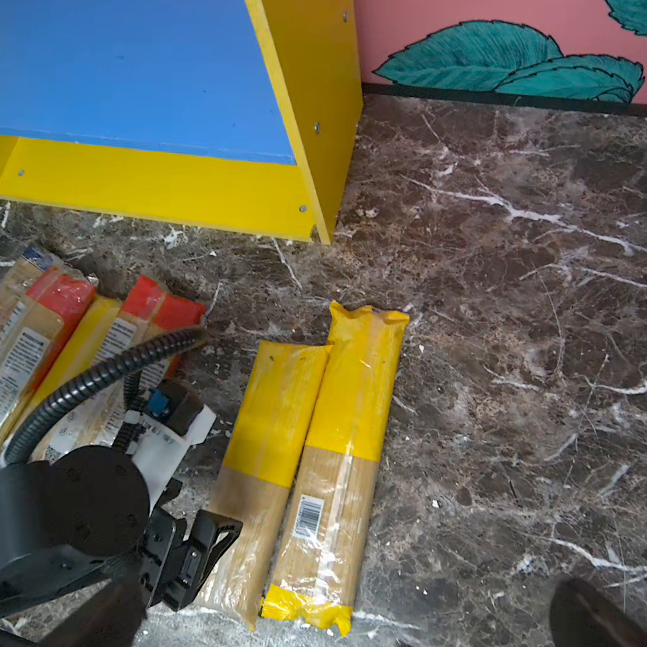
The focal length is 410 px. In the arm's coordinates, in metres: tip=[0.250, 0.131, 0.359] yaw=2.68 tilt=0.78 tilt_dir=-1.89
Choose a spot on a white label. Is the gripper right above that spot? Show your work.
White label: at (310, 511)
Going straight down, the gripper lands at: (389, 526)
Offset right in the image ~ -0.079 m
Offset up in the image ~ 0.012 m
Image right, in the arm's axes = (cos(yaw), sin(yaw)) = (cos(2.68), sin(2.68)) = (-0.895, 0.445)
Image up, in the arm's axes = (-sin(yaw), cos(yaw)) = (-0.445, -0.895)
Move = offset right * image right + offset up * image up = -0.079 * (-0.895, 0.445) + 0.012 * (-0.445, -0.895) = (0.065, -0.046) m
Target = tip + move = (0.250, 0.131) + (0.065, -0.046) = (0.315, 0.085) m
Distance to move = sqrt(0.065**2 + (-0.046)**2) = 0.080 m
Lined up (within 0.02 m)? 0.080 >= 0.02, so no
